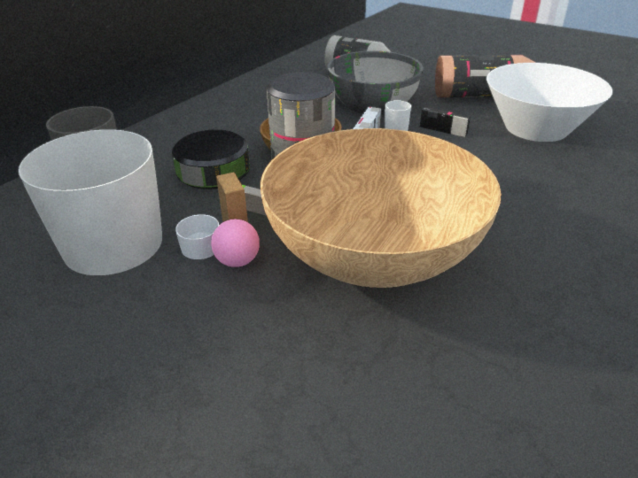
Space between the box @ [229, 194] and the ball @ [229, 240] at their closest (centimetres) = 0.7
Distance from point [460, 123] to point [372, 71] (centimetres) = 19.2
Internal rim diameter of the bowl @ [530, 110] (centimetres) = 14.5
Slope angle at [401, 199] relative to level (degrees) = 43
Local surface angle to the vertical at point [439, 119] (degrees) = 0
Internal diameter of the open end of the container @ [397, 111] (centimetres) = 3.0
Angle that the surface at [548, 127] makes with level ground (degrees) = 60
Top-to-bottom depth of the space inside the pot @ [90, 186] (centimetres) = 8.7
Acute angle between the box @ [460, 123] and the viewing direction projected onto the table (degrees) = 59
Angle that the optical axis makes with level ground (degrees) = 37
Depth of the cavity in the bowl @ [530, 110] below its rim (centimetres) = 5.8
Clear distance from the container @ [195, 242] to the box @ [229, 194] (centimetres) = 0.9
